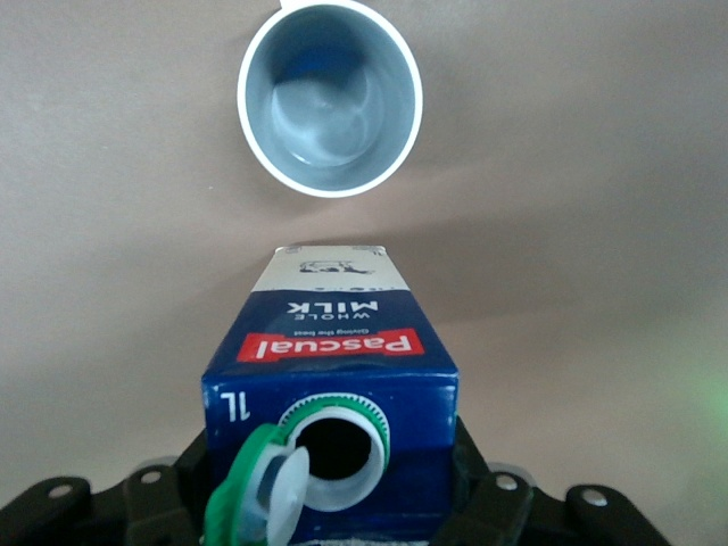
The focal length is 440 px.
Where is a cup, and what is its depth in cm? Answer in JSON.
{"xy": [330, 84], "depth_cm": 27.7}
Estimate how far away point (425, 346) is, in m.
0.14
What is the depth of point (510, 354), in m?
0.36
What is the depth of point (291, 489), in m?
0.11
